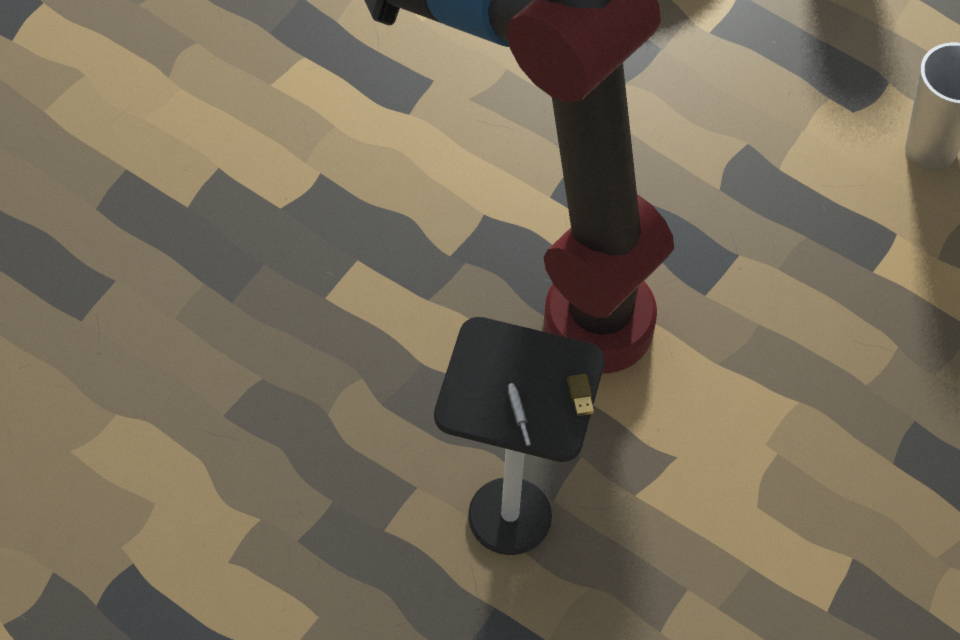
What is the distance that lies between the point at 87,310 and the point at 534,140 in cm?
42.7

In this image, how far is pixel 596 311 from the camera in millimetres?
1579

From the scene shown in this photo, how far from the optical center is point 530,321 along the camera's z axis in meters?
1.689

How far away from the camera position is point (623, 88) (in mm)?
1429

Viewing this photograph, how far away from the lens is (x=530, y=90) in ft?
5.957

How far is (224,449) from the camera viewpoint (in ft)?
5.315

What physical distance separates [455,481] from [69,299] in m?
0.373

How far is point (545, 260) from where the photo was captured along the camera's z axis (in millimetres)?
1582

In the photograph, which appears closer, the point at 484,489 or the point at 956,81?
the point at 484,489

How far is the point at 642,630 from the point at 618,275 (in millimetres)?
279

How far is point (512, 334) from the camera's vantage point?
142.5 cm

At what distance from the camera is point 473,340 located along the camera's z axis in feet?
4.664

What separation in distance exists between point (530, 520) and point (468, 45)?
19.43 inches

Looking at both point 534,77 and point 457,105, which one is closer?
point 534,77

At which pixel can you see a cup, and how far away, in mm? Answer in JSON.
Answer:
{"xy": [936, 110], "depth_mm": 1697}

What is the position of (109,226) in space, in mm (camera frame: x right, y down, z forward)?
(-325, -82, 1730)

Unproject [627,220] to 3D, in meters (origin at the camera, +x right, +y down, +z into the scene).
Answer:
(0.114, -0.077, 1.524)

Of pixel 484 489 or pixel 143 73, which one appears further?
pixel 143 73
